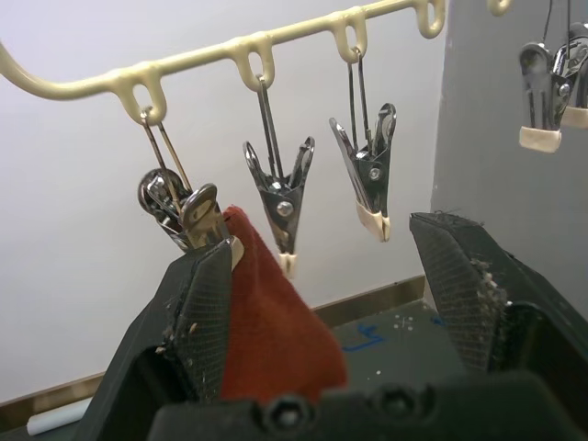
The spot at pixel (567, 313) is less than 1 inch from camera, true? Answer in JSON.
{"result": false}

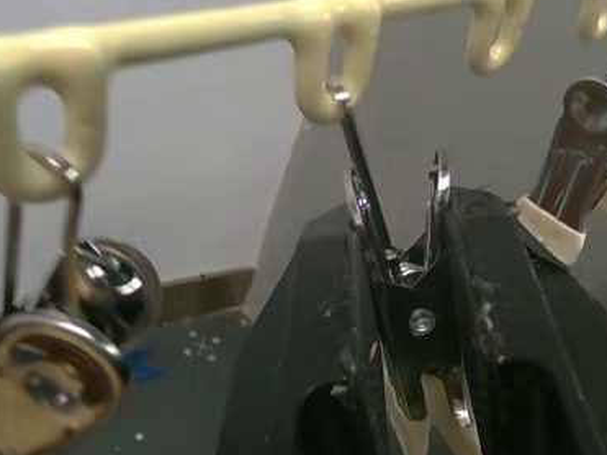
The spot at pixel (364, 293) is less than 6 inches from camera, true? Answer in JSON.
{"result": true}

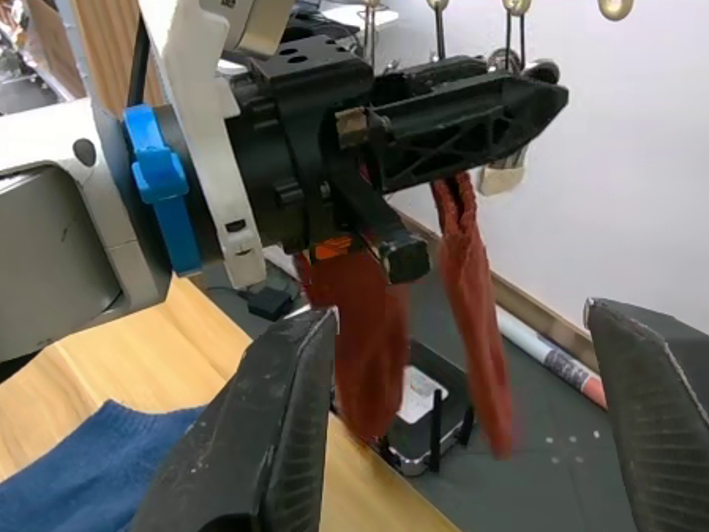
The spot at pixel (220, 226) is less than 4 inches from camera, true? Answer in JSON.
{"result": false}

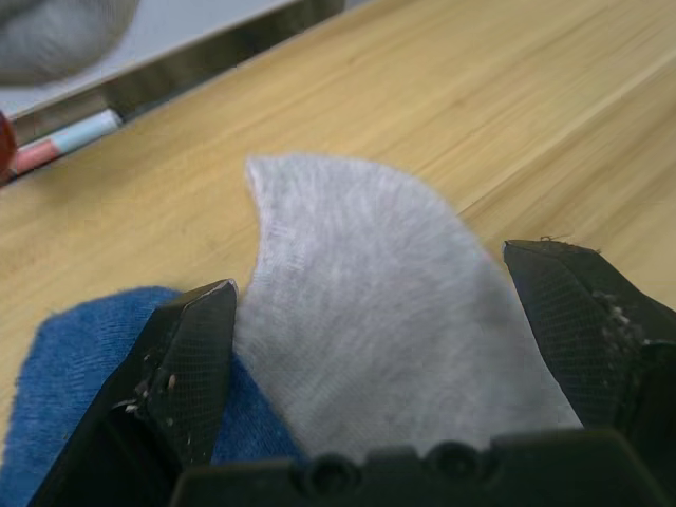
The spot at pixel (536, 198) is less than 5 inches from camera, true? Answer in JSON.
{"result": false}

